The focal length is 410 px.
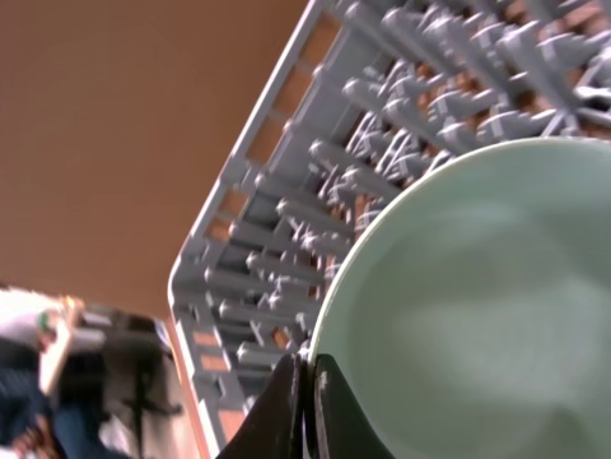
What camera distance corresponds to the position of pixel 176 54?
1.711 ft

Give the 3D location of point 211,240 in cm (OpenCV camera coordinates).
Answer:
(-9.9, 1.2, 44.1)

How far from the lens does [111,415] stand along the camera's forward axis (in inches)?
94.03

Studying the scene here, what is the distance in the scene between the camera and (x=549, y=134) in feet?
0.835

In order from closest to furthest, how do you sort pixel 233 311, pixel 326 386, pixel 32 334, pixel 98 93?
1. pixel 326 386
2. pixel 233 311
3. pixel 98 93
4. pixel 32 334

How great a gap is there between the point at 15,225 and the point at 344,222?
0.447 m

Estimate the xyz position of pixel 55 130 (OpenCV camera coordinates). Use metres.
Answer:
(-0.308, -0.121, 0.509)

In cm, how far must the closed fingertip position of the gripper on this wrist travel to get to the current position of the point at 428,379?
5.6

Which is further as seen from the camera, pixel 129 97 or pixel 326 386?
pixel 129 97

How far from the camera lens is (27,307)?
2.019 meters

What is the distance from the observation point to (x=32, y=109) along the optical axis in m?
0.491

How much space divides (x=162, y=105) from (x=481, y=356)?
0.517m

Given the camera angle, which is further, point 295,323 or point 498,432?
point 295,323

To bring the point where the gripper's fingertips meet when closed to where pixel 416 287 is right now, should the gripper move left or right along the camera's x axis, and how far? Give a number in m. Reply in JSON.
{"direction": "right", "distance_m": 0.035}

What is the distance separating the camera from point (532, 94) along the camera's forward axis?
10.93 inches

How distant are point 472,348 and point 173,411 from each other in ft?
8.467

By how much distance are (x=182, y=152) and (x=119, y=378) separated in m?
2.296

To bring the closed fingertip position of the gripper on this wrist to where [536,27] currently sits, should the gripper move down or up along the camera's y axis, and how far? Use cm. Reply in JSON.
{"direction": "up", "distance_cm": 17.2}

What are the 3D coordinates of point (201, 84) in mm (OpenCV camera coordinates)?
(-137, -191, 548)

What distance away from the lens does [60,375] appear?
1.957 m

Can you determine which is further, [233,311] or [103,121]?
[103,121]

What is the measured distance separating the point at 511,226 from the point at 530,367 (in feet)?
0.157

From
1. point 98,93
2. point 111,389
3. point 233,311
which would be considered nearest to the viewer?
point 233,311

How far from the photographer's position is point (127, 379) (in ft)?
8.062

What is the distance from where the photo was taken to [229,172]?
1.353ft

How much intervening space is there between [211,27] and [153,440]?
254.7 centimetres

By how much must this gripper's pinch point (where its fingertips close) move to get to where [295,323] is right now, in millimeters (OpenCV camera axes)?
(-9, 54, 296)
